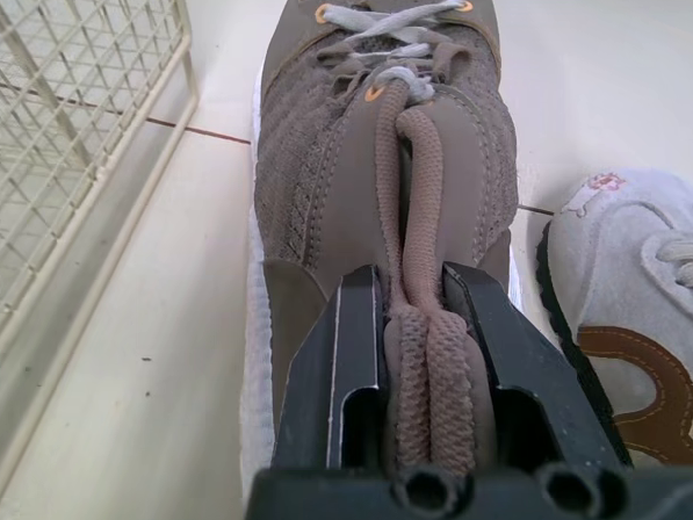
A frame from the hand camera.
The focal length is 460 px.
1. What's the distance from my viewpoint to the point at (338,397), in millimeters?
61 mm
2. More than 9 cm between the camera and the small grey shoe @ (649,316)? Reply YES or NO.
YES
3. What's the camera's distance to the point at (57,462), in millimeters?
137 mm
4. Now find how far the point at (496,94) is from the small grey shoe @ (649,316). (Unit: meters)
0.103 m
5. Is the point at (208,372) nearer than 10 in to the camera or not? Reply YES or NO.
YES
